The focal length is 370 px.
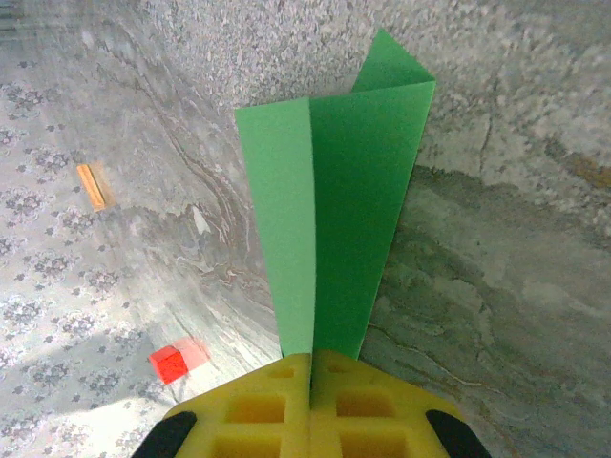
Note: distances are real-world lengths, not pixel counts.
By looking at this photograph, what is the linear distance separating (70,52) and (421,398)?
417mm

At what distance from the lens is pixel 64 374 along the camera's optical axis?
642 mm

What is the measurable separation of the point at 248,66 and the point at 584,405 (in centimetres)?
12.7

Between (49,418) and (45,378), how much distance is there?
0.07 m

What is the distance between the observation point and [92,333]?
670mm

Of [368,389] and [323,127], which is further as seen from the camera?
[323,127]

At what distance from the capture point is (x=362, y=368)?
80mm

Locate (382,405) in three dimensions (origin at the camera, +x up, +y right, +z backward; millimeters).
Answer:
(-34, 14, -71)

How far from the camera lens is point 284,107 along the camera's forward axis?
11.1 centimetres

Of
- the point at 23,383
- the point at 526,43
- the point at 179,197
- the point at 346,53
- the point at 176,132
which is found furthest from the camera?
the point at 23,383

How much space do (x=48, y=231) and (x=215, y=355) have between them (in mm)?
510

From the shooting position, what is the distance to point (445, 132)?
0.08m

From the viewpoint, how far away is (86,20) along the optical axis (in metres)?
0.26

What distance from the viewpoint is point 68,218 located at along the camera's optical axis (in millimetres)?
664

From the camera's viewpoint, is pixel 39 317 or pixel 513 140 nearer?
pixel 513 140

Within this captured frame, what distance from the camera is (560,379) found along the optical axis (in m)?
0.08

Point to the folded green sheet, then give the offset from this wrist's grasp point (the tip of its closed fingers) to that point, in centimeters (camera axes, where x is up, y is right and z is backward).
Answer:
(334, 219), offset (3.8, 0.7, -1.6)

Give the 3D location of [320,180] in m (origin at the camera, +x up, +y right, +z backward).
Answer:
(0.014, 0.004, -0.106)
